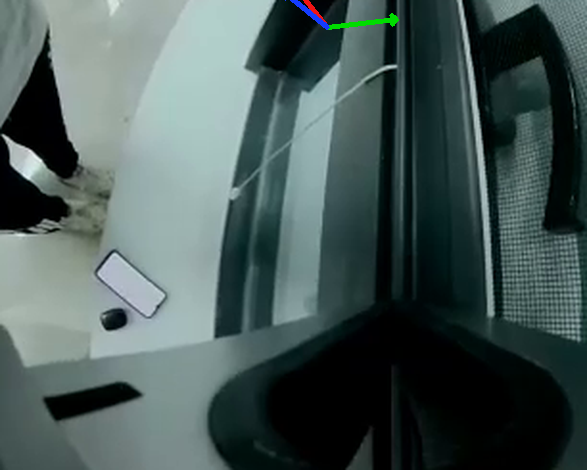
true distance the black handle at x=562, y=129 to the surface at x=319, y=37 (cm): 69.0
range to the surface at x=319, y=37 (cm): 60.7
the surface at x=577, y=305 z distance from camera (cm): 10.2
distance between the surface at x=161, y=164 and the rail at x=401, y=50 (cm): 75.1
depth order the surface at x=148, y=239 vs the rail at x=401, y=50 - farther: surface at x=148, y=239
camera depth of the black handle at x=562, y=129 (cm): 7.7
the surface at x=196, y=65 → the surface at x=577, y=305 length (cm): 93.4
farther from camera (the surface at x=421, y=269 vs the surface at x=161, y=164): surface at x=161, y=164
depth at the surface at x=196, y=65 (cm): 75.9
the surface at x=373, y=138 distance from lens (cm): 12.9
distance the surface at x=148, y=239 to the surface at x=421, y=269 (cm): 75.8
